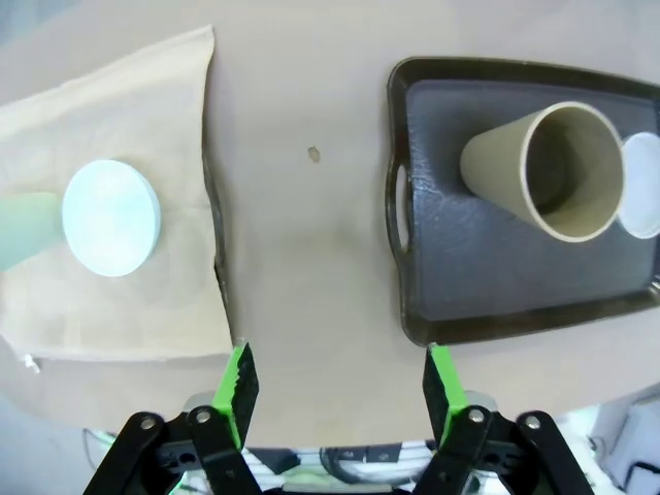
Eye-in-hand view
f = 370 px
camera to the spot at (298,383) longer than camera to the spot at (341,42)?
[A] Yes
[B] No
[A]
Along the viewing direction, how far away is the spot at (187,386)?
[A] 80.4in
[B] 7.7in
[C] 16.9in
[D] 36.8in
[C]
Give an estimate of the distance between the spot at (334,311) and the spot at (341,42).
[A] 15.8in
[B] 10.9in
[B]
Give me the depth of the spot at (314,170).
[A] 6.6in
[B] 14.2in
[B]
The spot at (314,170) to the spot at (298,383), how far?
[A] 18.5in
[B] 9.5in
[B]
